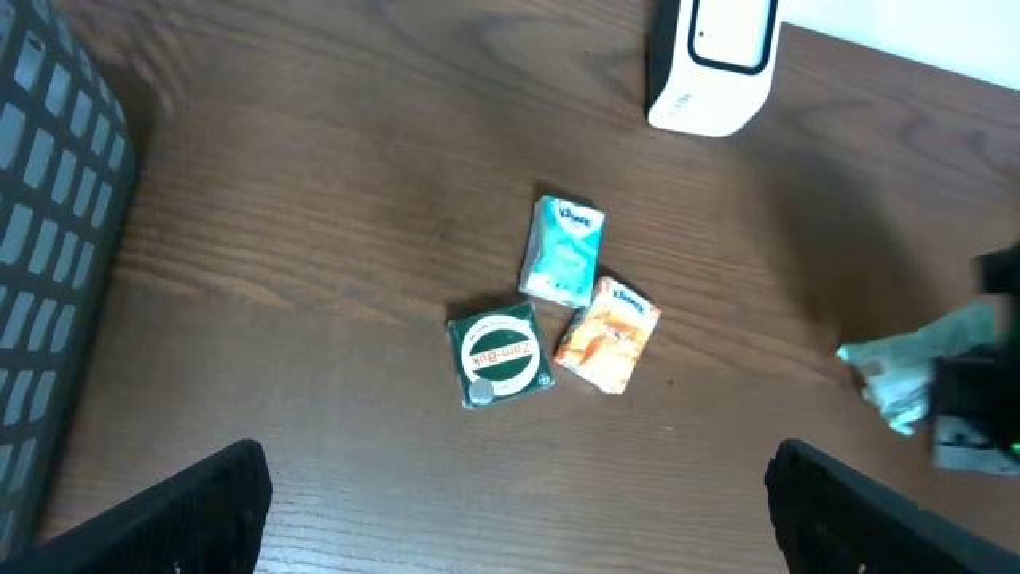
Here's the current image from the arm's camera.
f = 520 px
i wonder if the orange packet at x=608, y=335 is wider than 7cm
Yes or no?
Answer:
No
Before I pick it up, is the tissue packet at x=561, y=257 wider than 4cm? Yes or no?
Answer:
Yes
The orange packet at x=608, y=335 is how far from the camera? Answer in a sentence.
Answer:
The estimated depth of the orange packet at x=608, y=335 from the camera is 37.5cm.
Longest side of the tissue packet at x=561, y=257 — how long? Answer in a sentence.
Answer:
In real life, the tissue packet at x=561, y=257 is about 7.6cm long.
